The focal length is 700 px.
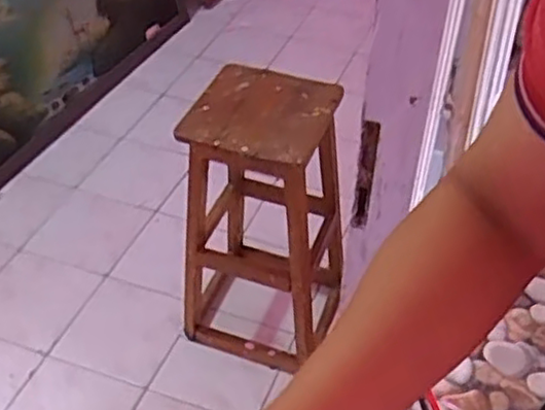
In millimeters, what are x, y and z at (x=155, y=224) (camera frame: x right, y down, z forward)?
(-375, 62, 2303)

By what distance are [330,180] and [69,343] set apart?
0.872 metres

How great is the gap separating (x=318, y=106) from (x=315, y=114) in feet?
0.080

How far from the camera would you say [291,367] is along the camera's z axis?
184.6 centimetres

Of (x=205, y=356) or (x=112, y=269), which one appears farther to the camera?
(x=112, y=269)

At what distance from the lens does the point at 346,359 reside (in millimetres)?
416

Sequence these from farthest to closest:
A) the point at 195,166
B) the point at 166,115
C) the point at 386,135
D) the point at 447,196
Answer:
the point at 166,115, the point at 195,166, the point at 386,135, the point at 447,196

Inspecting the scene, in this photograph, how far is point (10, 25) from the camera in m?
2.313

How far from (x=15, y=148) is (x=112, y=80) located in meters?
0.501

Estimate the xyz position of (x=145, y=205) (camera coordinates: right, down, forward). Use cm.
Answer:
(-42.0, 0.3, 237.6)

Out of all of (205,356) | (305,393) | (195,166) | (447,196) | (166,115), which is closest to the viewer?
(305,393)

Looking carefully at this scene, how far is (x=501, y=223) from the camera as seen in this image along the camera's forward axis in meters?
0.438

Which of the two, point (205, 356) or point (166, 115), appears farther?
point (166, 115)

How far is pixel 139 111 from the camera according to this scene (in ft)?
8.899

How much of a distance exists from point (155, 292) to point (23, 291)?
1.243 ft

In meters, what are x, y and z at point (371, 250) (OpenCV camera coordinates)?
(0.159, 0.073, 1.114)

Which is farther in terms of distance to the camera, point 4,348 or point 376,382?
point 4,348

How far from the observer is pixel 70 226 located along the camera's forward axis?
7.445 feet

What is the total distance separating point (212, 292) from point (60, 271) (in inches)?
18.63

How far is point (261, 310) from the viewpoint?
6.754ft

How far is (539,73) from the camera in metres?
0.354

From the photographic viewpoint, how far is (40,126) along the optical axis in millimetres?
2489

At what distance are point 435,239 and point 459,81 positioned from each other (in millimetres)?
501
